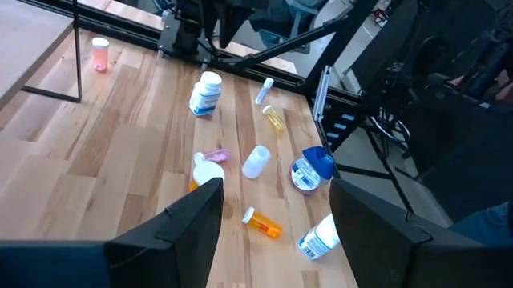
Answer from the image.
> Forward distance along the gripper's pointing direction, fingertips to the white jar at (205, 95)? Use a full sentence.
Projected onto the approach axis, the distance from the fingertips to the white jar at (205, 95) comes to 41.6 cm.
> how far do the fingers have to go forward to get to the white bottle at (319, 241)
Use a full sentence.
The remaining forward travel before the fingers are even with the white bottle at (319, 241) is 22.4 cm.
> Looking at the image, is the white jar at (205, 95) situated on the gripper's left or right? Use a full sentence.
To reach the white jar at (205, 95), the hand has to go left.
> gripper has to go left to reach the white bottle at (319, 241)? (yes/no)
no
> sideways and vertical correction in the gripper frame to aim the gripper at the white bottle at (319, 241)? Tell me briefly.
Go 8.2 cm right and 21.4 cm down.
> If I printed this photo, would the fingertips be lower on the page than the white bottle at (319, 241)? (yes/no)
No.
